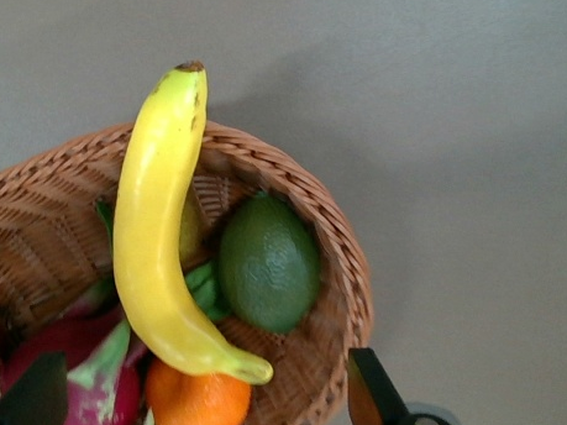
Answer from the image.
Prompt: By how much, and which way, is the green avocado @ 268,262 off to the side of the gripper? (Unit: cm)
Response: 2.9 cm to the right

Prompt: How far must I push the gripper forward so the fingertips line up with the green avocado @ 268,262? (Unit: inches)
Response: about 4.7 in

